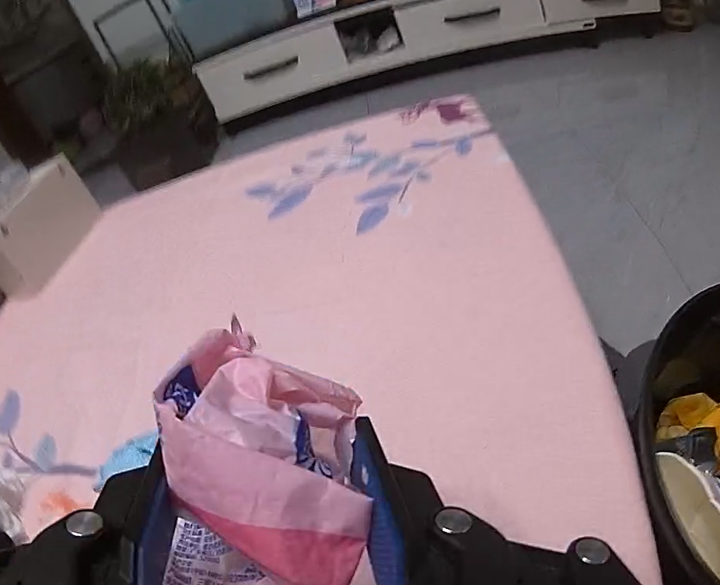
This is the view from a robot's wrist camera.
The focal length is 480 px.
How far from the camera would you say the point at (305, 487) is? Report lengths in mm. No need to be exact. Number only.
86

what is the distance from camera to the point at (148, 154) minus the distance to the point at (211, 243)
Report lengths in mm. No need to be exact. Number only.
1309

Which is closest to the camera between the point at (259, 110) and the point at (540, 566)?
point at (540, 566)

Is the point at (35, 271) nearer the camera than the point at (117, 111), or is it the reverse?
point at (35, 271)

